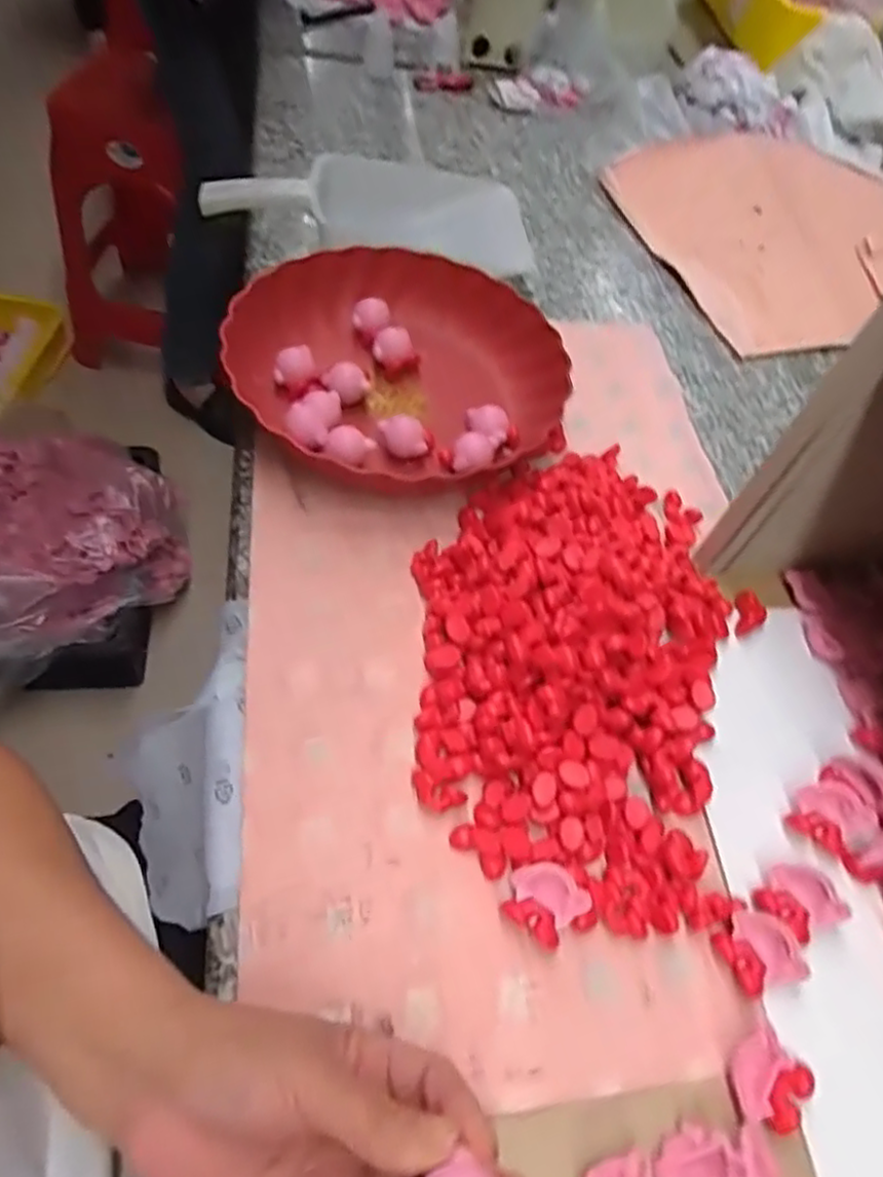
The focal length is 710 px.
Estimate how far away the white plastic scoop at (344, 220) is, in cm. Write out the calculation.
Edges: (201, 187), (532, 247)
True span ≈ 29.4 cm
Apparent span = √((532 − 201)² + (247 − 187)²) = 336 px
Distance = focal length × true span / apparent span = 710 × 29.4 / 336 = 62.1 cm
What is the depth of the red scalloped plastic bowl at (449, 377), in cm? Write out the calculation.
Edges: (223, 369), (572, 369)
True span ≈ 25.7 cm
Apparent span = 572 − 223 = 349 px
Distance = focal length × true span / apparent span = 710 × 25.7 / 349 = 52.3 cm
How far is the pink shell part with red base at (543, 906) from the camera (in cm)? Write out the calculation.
Edges: (524, 866), (581, 927)
True span ≈ 4.1 cm
Apparent span = √((581 − 524)² + (927 − 866)²) = 83 px
Distance = focal length × true span / apparent span = 710 × 4.1 / 83 = 35.1 cm
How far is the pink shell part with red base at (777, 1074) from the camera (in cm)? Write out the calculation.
Edges: (771, 1029), (771, 1131)
True span ≈ 4.6 cm
Apparent span = 1131 − 1029 = 102 px
Distance = focal length × true span / apparent span = 710 × 4.6 / 102 = 32.0 cm
